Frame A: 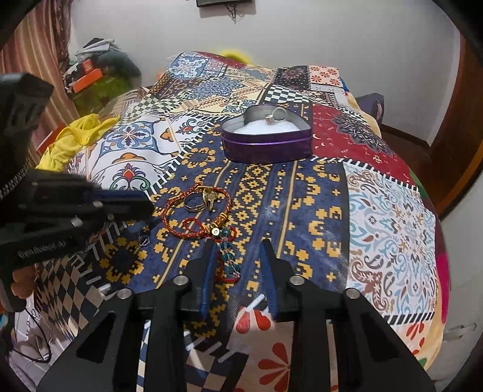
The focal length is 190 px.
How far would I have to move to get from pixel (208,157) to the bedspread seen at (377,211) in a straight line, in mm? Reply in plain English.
It's about 190 millimetres.

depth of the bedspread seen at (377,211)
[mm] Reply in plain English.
The depth is 127 millimetres.

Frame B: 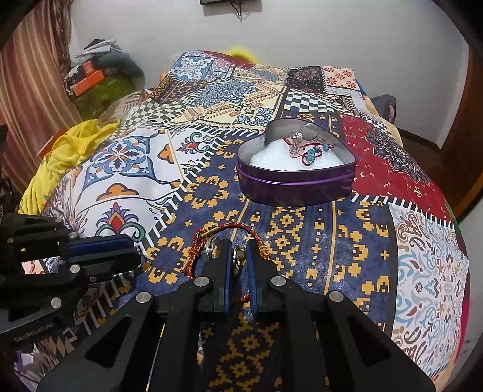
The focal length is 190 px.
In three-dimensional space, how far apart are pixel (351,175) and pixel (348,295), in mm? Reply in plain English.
It's about 89 millimetres.

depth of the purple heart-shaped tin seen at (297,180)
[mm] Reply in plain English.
126 millimetres or so.

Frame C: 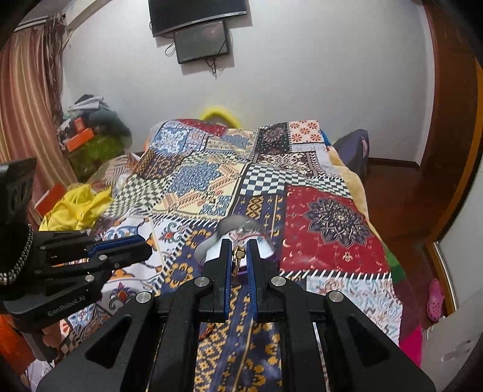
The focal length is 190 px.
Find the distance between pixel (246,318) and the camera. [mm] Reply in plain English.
The depth is 168 millimetres.

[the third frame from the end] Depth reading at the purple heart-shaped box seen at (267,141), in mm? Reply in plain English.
Maybe 176 millimetres.

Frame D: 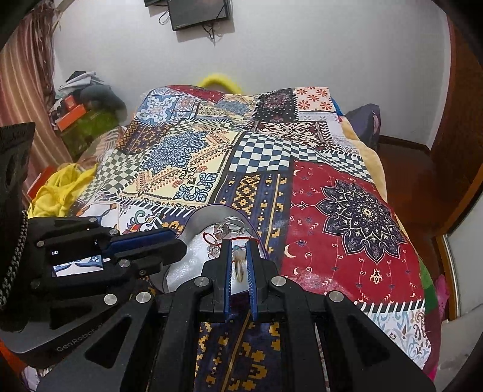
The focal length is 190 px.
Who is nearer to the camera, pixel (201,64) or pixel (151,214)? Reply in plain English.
It's pixel (151,214).

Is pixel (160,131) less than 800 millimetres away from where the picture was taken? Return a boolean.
true

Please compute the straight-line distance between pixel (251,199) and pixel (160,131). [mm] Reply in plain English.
It's about 402 millimetres.

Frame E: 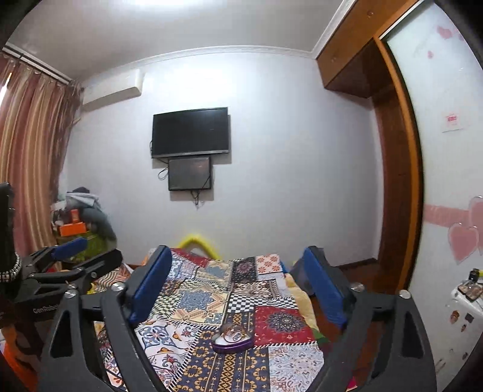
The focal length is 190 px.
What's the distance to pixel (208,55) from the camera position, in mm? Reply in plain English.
It's roughly 1592 millimetres from the lens.

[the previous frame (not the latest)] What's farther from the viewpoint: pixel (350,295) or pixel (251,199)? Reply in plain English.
Pixel (251,199) is the farther one.

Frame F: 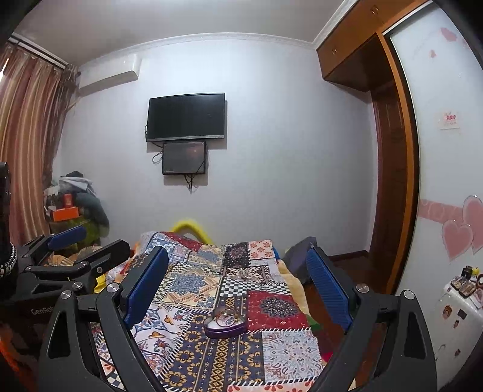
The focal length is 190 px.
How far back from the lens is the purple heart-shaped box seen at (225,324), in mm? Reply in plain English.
I'd say 380 millimetres.

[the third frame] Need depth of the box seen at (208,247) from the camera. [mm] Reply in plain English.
Maybe 243 millimetres.

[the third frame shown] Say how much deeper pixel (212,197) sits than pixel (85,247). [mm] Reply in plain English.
Around 228 millimetres deeper.

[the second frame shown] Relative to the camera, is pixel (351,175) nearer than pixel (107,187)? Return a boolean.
true

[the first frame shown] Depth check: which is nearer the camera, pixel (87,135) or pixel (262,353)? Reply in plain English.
It's pixel (262,353).

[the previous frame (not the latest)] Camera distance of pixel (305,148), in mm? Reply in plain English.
About 1657 millimetres.

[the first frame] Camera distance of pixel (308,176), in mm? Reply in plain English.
That's 165 millimetres.

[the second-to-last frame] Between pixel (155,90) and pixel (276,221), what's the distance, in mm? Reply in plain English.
Straight line: 1830 millimetres.

